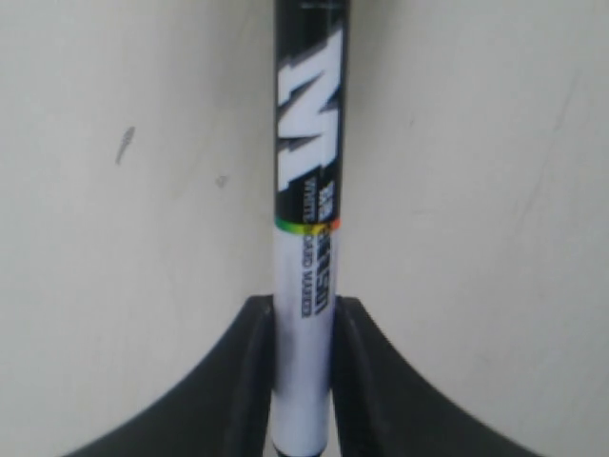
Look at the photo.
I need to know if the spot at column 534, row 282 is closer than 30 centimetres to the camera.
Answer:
yes
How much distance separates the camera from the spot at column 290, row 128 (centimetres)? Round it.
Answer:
approximately 9 centimetres
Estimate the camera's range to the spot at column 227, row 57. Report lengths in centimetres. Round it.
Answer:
approximately 14 centimetres
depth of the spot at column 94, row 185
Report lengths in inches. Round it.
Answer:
approximately 6 inches
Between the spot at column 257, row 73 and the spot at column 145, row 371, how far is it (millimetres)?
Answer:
approximately 113 millimetres
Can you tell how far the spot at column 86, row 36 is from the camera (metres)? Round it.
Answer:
approximately 0.14 metres
